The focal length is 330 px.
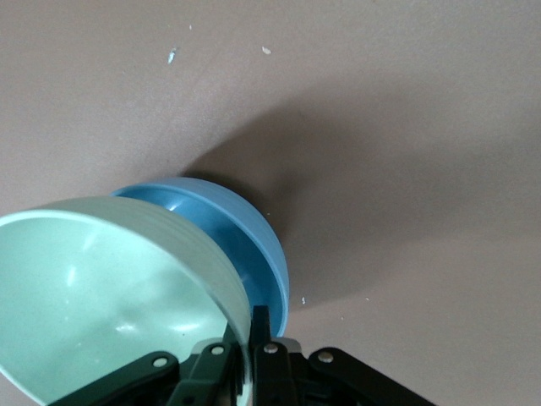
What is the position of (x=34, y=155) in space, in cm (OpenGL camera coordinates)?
(-18.6, 3.8, -25.3)

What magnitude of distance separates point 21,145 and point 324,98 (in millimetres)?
236

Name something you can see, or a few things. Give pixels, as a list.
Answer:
- blue bowl (250, 245)

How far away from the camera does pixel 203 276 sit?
118 millimetres

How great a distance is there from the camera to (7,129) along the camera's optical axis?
250 millimetres

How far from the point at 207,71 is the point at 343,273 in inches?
6.06

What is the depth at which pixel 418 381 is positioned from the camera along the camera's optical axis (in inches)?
9.55

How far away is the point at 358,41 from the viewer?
0.160 m

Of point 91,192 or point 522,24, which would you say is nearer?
point 522,24

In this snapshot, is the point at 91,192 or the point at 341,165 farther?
the point at 91,192

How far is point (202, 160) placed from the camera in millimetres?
214

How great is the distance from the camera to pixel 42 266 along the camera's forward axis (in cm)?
16.3

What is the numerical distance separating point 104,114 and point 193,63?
78 millimetres

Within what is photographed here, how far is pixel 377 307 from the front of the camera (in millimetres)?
225

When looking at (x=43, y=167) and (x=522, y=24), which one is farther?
(x=43, y=167)

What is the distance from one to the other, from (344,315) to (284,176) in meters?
0.112

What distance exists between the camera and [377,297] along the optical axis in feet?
0.727

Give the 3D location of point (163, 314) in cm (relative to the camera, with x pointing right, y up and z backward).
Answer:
(-6.6, -6.6, -19.6)
